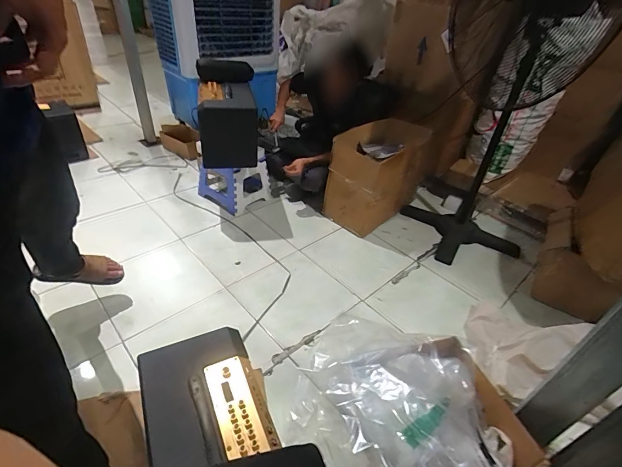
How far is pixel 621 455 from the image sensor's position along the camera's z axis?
0.726 meters

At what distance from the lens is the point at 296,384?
1040 mm

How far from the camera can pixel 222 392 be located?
0.744 meters

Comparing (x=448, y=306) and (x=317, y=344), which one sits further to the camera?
(x=448, y=306)

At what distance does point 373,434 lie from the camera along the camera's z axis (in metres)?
0.842

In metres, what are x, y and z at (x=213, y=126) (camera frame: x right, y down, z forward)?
(-0.434, -0.474, 1.495)

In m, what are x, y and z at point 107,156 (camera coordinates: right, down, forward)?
(-1.278, -0.484, 2.109)

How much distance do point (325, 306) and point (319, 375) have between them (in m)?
0.334

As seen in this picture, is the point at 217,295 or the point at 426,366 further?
the point at 217,295

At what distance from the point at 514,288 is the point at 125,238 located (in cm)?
180.3

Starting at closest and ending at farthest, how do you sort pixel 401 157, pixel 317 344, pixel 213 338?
1. pixel 213 338
2. pixel 317 344
3. pixel 401 157

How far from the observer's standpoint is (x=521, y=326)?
4.147 ft

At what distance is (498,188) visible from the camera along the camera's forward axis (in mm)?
1893

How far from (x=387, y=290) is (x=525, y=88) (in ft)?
3.579

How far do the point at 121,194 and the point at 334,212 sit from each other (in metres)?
1.167

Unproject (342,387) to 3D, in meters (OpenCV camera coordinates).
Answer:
(0.089, 0.431, 0.939)

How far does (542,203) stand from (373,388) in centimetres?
137.8

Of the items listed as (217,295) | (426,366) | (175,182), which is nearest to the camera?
(426,366)

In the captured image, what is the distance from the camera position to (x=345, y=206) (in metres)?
1.654

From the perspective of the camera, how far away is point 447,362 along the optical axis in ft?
3.330

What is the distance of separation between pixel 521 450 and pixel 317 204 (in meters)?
1.302

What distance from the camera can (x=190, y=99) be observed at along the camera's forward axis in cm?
215.8

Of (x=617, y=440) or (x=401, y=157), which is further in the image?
(x=401, y=157)
